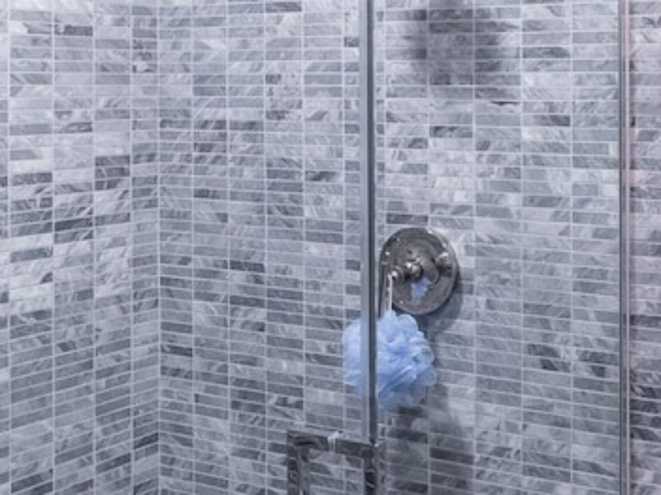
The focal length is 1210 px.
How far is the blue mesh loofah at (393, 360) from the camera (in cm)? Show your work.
Opposite edges: (390, 309), (389, 411)
Physical size ≈ 16.0 cm
Size in pixels = sqrt((390 - 389)^2 + (411 - 309)^2) = 102 px
Distance = focal length * physical size / size in pixels = 1210 * 16.0 / 102 = 189.8 cm
